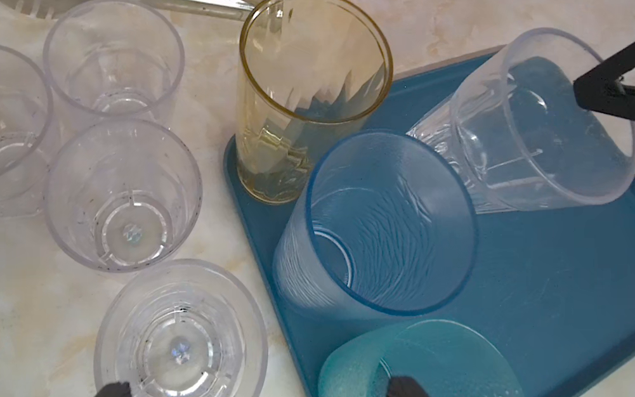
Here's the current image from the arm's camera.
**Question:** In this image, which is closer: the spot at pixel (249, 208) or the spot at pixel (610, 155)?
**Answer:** The spot at pixel (610, 155).

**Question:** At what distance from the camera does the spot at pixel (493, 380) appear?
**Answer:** Approximately 8.8 inches.

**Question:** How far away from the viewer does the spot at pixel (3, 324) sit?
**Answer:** Approximately 9.9 inches.

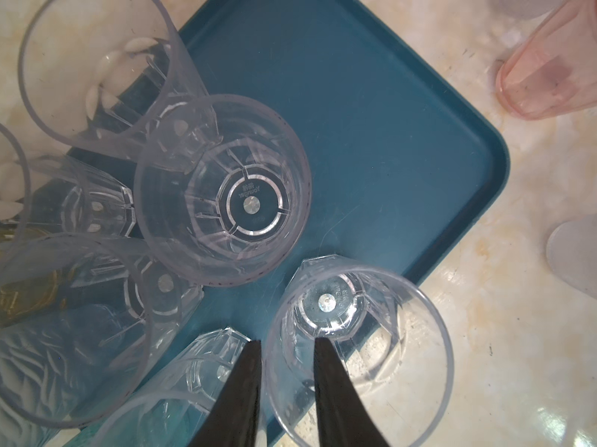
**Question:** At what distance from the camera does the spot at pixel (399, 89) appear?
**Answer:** Approximately 8.1 inches.

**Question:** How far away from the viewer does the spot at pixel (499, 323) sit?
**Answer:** Approximately 8.2 inches.

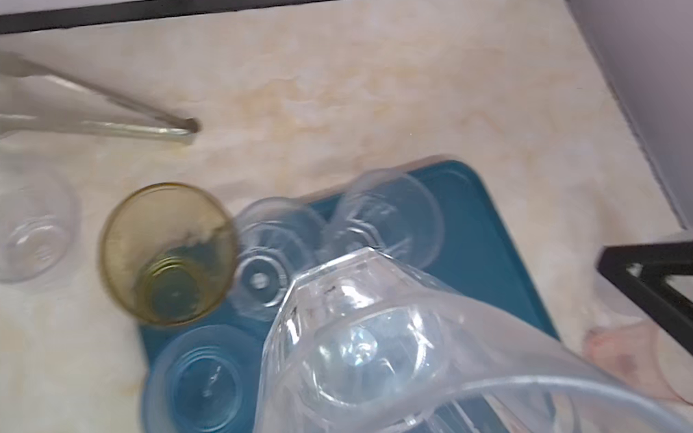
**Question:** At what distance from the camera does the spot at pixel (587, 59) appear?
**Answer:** Approximately 26.4 inches.

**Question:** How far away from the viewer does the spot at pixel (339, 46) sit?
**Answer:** Approximately 21.1 inches.

